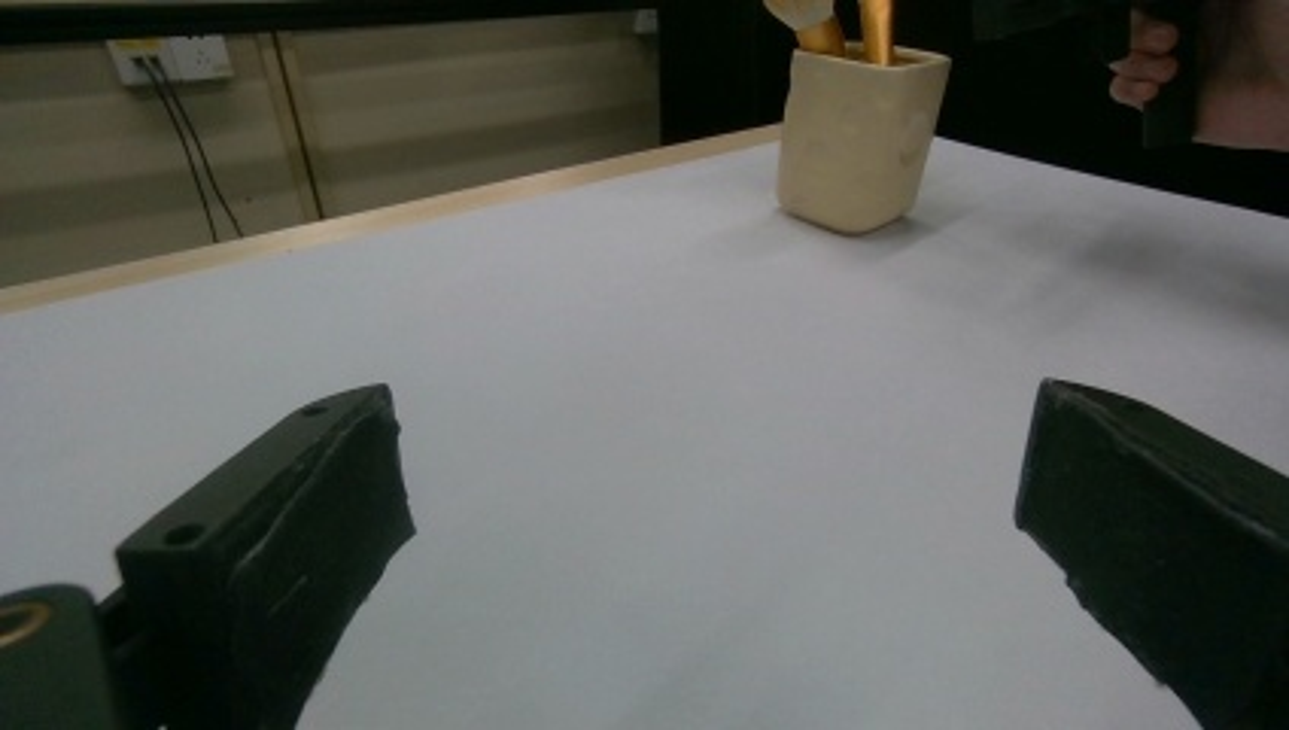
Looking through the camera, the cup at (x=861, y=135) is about 16 inches away.
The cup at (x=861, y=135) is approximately 4 inches in width.
